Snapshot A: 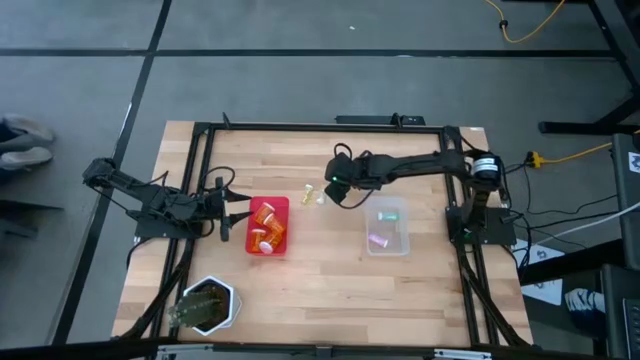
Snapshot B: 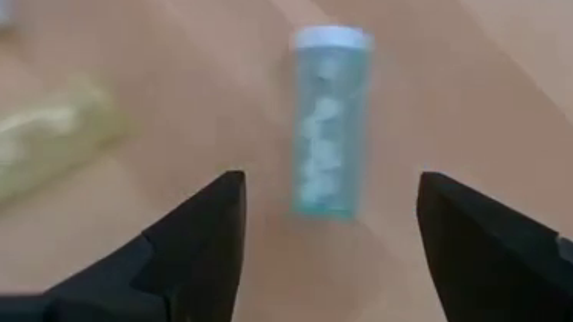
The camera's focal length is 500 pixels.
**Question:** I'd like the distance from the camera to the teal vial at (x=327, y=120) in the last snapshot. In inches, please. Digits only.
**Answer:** 6.5

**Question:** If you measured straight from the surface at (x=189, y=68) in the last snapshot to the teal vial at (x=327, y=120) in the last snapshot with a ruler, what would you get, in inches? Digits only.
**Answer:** 2.1

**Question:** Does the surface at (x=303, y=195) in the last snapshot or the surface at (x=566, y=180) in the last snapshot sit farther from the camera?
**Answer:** surface at (x=566, y=180) in the last snapshot

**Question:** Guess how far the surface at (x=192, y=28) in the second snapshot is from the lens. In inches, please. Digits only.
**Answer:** 7.0

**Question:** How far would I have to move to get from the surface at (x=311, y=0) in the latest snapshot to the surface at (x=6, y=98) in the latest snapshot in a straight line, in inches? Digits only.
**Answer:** 4.5

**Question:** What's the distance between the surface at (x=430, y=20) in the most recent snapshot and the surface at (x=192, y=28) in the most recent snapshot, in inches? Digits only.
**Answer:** 3.7

